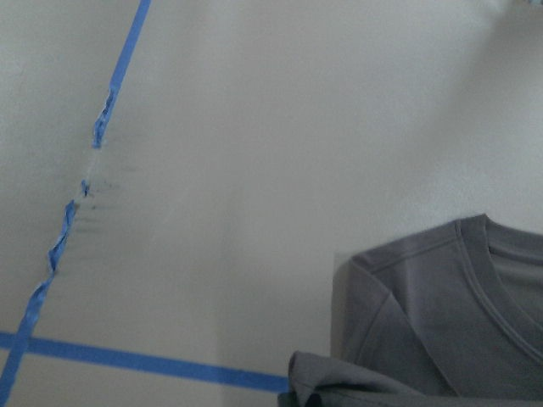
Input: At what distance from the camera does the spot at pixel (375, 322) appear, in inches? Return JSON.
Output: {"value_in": 10.6}
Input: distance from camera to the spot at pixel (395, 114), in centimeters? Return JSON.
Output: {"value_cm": 33.9}
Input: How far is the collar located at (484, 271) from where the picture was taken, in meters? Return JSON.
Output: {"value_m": 0.288}
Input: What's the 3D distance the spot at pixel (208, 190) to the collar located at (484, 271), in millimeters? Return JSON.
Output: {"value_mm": 213}
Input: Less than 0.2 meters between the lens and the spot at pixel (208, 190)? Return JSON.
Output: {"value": false}
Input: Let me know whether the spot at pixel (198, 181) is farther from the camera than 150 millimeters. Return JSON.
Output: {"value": true}
